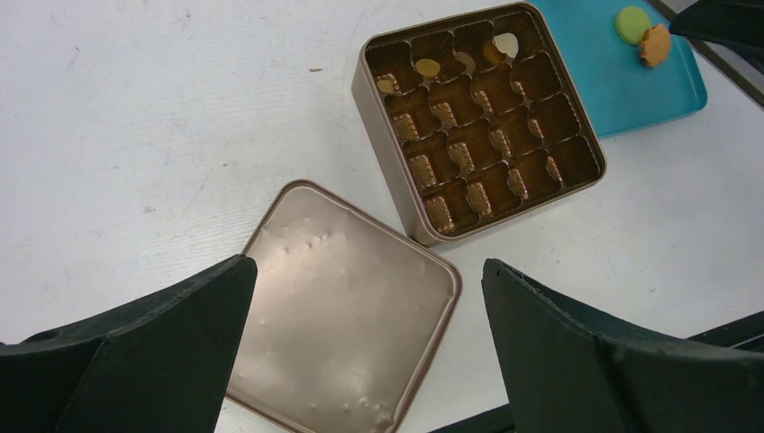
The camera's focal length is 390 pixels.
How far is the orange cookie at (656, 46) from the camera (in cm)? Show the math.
Actual size ≈ 4.0 cm
Edge pixels: (647, 29), (663, 60)
Size in the image = √((663 − 647)² + (60 − 29)²) = 35 px
Depth = focal length × actual size / size in the image = 390 × 4.0 / 35 = 44.6 cm
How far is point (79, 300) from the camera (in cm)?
30.3
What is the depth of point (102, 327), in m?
0.079
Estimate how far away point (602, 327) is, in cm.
8.1
